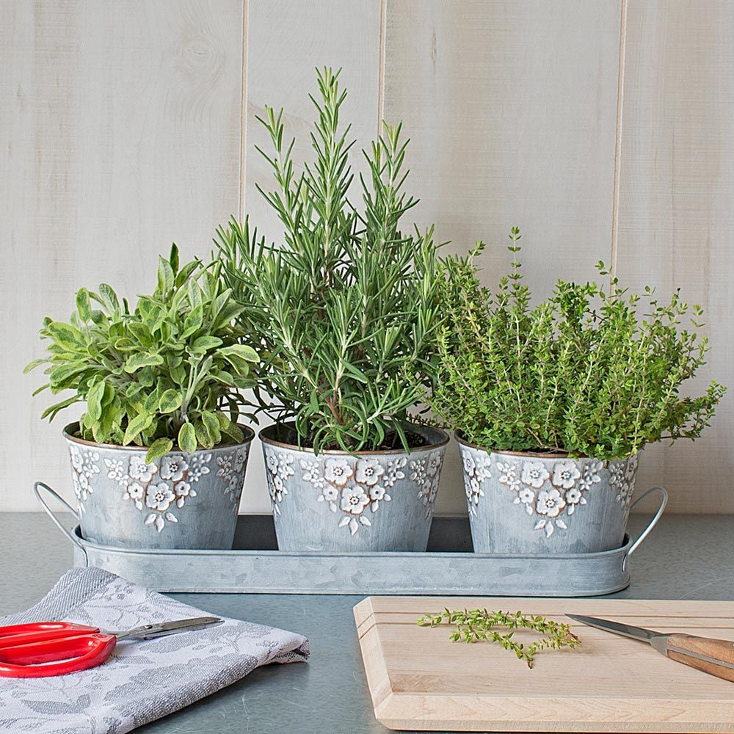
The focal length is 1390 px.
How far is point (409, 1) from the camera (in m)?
1.15
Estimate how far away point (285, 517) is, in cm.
98.1
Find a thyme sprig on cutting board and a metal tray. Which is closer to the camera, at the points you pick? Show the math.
Thyme sprig on cutting board: pixel (509, 622), depth ≈ 86.9 cm
Metal tray: pixel (362, 567), depth ≈ 96.0 cm
Compare the depths: 86.9 < 96.0
Answer: thyme sprig on cutting board
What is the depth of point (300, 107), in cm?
114.8
